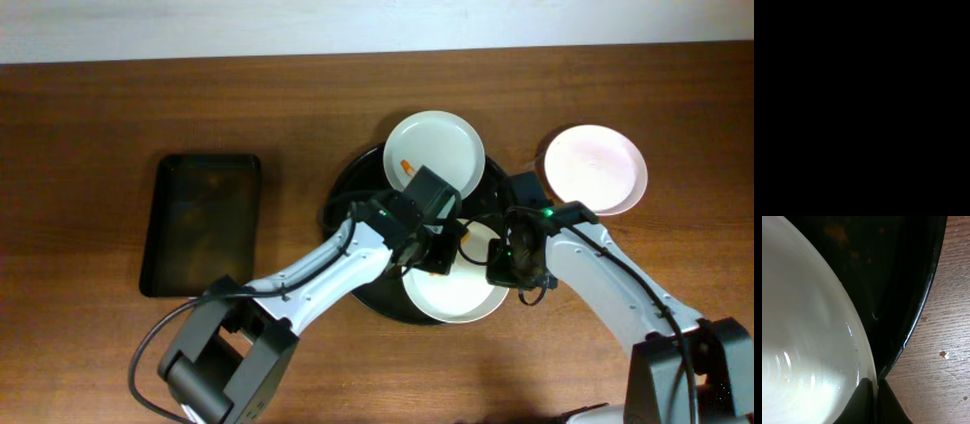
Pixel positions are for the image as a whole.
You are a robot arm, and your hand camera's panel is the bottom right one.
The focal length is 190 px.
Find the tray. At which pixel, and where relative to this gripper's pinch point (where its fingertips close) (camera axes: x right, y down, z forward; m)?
(910, 280), offset (0.022, -0.058, 0.013)

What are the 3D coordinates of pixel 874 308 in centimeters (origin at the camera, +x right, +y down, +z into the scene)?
(0.6, -0.7, 12.0)

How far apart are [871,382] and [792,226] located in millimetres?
91

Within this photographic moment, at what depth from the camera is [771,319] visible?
11.4 centimetres

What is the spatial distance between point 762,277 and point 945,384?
0.147 m

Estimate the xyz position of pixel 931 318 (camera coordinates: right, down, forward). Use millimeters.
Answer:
(44, -1, 125)

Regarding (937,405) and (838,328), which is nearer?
(838,328)

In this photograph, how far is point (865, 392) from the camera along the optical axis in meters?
0.076

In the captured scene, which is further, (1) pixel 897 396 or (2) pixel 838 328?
(1) pixel 897 396

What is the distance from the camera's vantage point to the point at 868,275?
112 mm

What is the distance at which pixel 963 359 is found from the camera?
13.6 cm

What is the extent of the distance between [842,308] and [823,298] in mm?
12

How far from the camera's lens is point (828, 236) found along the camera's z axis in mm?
106

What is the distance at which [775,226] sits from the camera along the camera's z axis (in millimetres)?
98

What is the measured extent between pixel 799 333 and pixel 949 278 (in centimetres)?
9.7

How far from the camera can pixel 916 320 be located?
121 mm

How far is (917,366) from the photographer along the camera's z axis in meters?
0.139

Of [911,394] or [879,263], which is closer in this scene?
[879,263]
